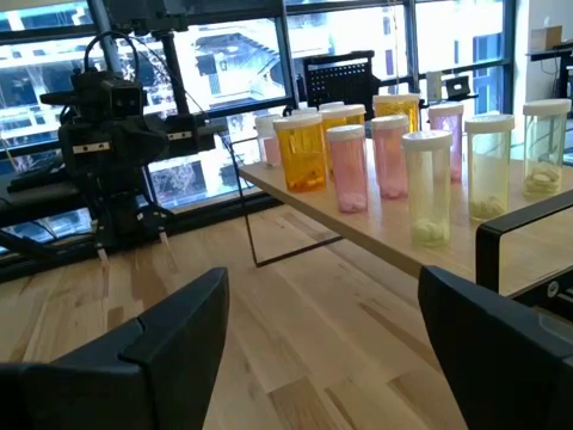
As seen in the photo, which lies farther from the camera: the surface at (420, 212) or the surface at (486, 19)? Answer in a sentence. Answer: As for the surface at (420, 212) and the surface at (486, 19), the farther away is the surface at (486, 19).
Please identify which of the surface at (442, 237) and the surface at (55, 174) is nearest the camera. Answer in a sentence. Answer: Comparing the surface at (442, 237) and the surface at (55, 174), the smaller distance from the camera belongs to the surface at (442, 237).
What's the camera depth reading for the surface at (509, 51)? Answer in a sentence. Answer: Measured from the camera, the surface at (509, 51) is 415.7 cm away.
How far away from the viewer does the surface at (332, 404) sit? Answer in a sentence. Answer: In camera coordinates, the surface at (332, 404) has a depth of 30.5 cm.
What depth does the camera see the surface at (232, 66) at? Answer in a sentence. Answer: The estimated depth of the surface at (232, 66) from the camera is 361.3 cm.
